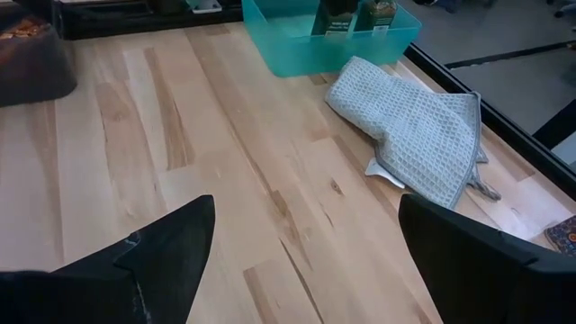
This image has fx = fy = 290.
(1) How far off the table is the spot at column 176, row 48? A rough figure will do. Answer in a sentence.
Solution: It's 0 cm up.
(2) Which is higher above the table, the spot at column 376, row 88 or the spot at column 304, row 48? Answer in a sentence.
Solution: The spot at column 304, row 48 is higher.
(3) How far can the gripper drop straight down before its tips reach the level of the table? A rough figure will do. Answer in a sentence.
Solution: The drop is 17 cm.
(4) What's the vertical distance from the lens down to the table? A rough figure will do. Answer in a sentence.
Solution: It's 26 cm up.
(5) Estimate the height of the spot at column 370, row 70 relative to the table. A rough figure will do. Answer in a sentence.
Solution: It's 3 cm up.
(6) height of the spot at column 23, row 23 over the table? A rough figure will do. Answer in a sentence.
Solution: Its height is 4 cm.
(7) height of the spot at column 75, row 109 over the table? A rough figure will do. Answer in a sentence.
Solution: It's 0 cm up.
